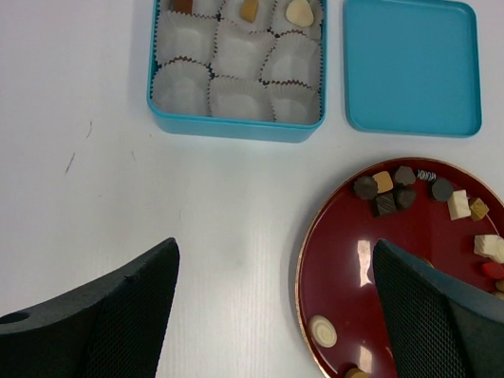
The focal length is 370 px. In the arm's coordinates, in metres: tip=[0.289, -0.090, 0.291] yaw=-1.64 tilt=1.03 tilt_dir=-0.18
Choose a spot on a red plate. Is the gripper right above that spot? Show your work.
Red plate: pixel (334, 279)
Where the gripper would land: (232, 253)
Gap right in the image: about 0.118 m
Gap up in the image: about -0.029 m
Image right, in the arm's axes = (cos(yaw), sin(yaw)) = (cos(-1.64), sin(-1.64)) = (-0.069, -0.998)
Image up, in the arm's axes = (-sin(yaw), cos(yaw)) = (0.998, -0.069)
Move = gap right * image right + gap up * image up = 0.118 * (-0.069, -0.998) + (-0.029) * (0.998, -0.069) = (-0.037, -0.116) m
Goal = tip + move = (0.289, -0.090) + (-0.037, -0.116) = (0.252, -0.206) m
Length of the move = sqrt((-0.037)^2 + (-0.116)^2) = 0.122 m
Lined up (within 0.02 m)? 0.122 >= 0.02, so no
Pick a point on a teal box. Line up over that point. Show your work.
Teal box: pixel (186, 124)
Where the gripper would land: (232, 253)
Gap right in the image: about -0.052 m
Gap up in the image: about 0.132 m
Image right, in the arm's axes = (cos(yaw), sin(yaw)) = (cos(-1.64), sin(-1.64)) = (-0.069, -0.998)
Image up, in the arm's axes = (-sin(yaw), cos(yaw)) = (0.998, -0.069)
Move = gap right * image right + gap up * image up = -0.052 * (-0.069, -0.998) + 0.132 * (0.998, -0.069) = (0.135, 0.043) m
Goal = tip + move = (0.289, -0.090) + (0.135, 0.043) = (0.424, -0.047) m
Length of the move = sqrt(0.135^2 + 0.043^2) = 0.142 m
Lined up to begin with (within 0.02 m)? 0.142 >= 0.02, so no
